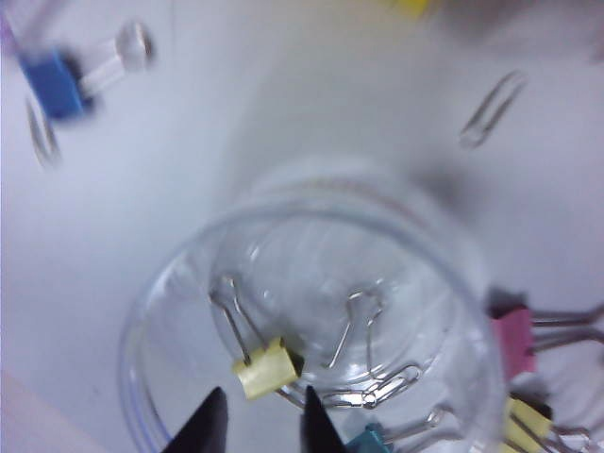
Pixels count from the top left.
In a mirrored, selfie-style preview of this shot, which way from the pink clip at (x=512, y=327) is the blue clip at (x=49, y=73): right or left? Right
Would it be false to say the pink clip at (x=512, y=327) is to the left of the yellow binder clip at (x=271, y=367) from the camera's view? Yes
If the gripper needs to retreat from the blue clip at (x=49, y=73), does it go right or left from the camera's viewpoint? Right
